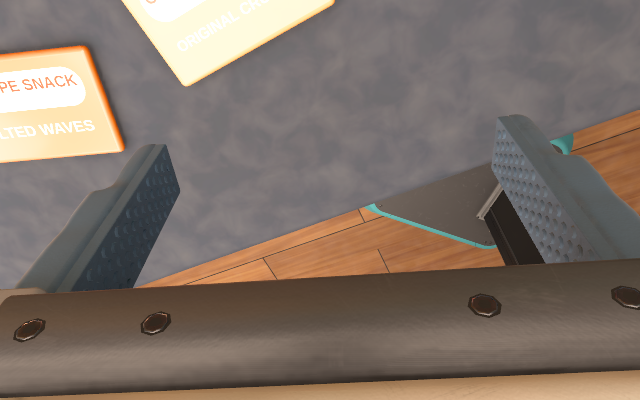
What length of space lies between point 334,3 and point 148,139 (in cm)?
29.9

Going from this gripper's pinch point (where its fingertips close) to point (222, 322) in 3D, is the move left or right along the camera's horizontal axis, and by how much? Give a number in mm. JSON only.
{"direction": "left", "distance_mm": 18}

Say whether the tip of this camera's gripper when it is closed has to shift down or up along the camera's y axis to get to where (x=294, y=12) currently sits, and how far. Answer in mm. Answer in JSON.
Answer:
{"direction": "up", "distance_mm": 192}

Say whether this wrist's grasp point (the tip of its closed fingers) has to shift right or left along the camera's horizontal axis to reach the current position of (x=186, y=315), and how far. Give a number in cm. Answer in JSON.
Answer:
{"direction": "left", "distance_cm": 2.5}

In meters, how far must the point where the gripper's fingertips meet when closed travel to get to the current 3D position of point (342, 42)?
0.423

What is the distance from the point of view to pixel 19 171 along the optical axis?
65.7 centimetres

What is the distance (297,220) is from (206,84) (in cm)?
23.2

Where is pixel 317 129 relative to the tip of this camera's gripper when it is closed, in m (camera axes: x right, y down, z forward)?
(-0.007, -0.076, 0.448)

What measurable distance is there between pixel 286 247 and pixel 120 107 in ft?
3.813

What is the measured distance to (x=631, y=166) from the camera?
1.502m

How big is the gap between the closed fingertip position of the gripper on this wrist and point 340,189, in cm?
49.8

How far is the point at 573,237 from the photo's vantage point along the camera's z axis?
0.105 meters

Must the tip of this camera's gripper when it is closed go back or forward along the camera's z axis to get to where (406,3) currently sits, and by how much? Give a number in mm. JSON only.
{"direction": "forward", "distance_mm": 362}

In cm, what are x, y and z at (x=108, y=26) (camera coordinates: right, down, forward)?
(-24.6, -20.2, 54.7)

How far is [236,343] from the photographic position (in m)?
0.069

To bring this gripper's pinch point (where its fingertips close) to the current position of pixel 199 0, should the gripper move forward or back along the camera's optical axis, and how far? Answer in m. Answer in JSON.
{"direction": "forward", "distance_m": 0.351}

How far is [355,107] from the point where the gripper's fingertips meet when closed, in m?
0.444

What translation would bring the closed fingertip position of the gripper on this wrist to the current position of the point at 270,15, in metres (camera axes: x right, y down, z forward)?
(-0.059, -0.190, 0.359)

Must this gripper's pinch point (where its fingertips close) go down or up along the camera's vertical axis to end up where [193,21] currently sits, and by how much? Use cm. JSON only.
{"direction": "up", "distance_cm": 18.5}

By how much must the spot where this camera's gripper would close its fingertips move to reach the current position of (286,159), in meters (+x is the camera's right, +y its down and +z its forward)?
(-0.049, -0.040, 0.473)
